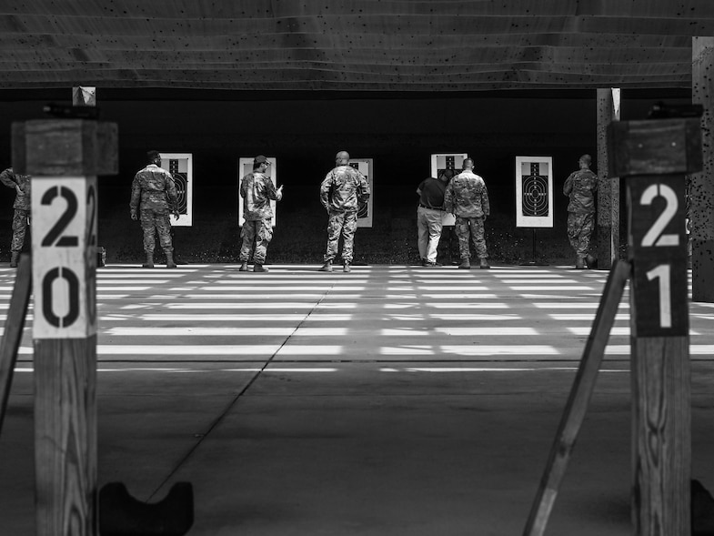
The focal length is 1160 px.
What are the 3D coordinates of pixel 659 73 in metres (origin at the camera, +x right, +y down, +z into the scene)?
(3.48, -2.23, 13.28)

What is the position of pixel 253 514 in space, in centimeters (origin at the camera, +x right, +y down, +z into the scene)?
(-38, 91, 428)

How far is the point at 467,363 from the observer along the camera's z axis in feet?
28.3

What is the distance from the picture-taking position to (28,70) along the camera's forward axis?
1113 cm

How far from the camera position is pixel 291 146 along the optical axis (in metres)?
24.0

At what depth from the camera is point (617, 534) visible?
13.1ft

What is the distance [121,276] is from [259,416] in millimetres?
13843

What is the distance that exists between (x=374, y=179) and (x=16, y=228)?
7.29m

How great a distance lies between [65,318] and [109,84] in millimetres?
10122

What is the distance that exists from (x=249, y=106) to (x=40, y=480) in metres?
21.0

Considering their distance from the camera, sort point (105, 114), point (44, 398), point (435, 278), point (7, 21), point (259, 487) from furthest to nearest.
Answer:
point (105, 114) → point (435, 278) → point (7, 21) → point (259, 487) → point (44, 398)

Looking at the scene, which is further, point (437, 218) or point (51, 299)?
point (437, 218)

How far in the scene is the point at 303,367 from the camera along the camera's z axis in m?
8.45

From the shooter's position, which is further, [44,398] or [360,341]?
[360,341]

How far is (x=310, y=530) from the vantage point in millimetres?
4063

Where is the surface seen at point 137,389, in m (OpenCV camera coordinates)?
(-1.40, 0.77, 7.41)

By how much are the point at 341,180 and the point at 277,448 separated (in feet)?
49.6

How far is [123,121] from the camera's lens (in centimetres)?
2375

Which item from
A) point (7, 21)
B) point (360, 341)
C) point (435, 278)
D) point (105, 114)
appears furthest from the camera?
point (105, 114)

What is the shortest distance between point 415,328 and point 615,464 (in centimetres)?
620

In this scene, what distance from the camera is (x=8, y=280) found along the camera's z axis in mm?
18439

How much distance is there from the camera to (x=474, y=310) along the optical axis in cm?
1325

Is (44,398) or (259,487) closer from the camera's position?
(44,398)
